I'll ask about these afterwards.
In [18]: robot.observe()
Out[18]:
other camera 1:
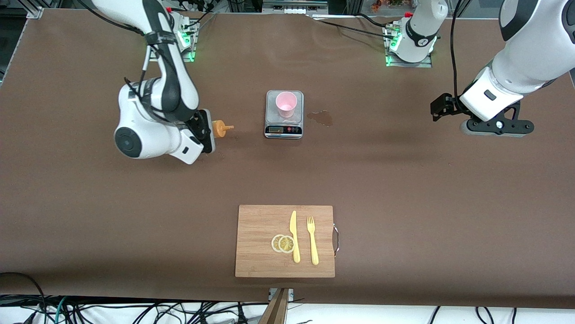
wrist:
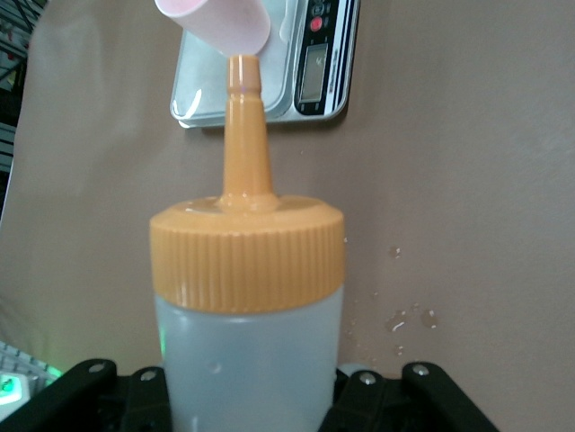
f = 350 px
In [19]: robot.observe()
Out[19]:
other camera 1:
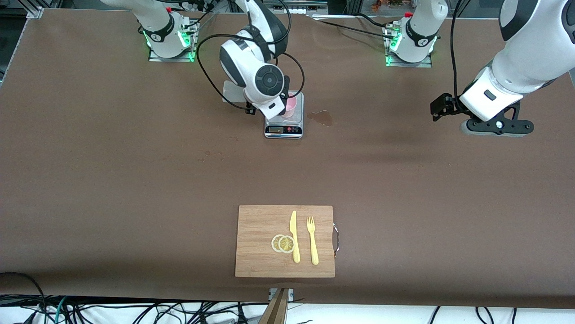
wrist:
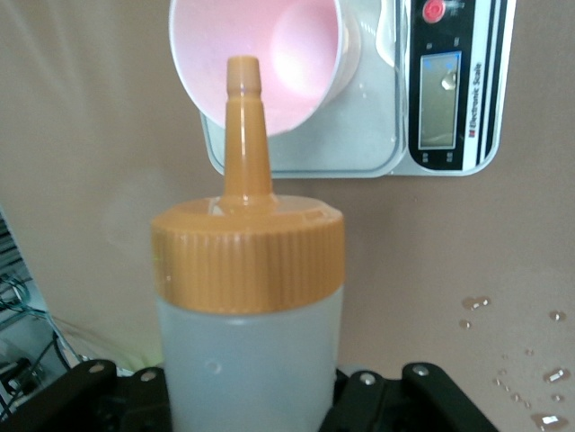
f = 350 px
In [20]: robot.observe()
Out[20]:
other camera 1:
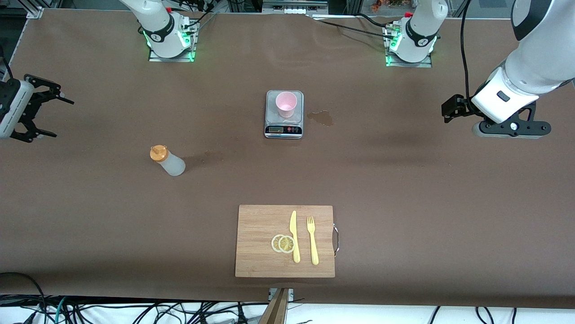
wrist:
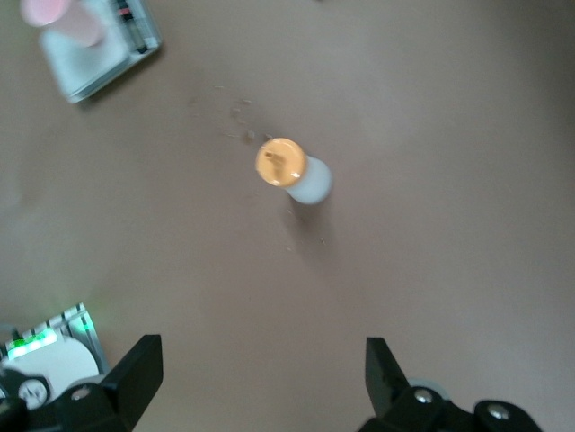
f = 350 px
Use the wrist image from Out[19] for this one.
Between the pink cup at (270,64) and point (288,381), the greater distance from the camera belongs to the pink cup at (270,64).
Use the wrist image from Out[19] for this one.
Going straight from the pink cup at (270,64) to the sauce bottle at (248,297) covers 191 mm.
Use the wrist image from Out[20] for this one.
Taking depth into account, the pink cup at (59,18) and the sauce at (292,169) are 448 mm apart.
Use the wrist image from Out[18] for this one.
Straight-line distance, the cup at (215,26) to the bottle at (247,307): 277 mm.
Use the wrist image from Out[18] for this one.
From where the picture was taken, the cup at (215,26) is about 283 mm away.
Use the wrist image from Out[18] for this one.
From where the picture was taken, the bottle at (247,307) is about 74 mm away.
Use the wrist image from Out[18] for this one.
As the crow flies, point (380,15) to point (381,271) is 235 mm.
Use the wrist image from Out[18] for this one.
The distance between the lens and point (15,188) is 595 mm.
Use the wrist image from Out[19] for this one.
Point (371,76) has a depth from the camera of 204 mm.
